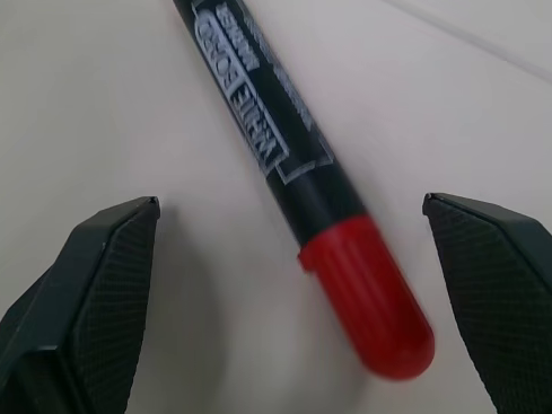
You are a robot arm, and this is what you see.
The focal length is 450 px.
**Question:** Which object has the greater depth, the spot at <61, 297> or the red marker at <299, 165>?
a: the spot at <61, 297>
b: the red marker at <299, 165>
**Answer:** b

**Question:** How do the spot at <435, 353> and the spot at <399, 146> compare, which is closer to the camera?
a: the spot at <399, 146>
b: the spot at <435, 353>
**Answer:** b

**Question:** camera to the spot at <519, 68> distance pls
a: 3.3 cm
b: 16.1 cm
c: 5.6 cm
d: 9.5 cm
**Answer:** b

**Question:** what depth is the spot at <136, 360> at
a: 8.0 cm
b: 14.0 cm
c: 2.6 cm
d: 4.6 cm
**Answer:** a

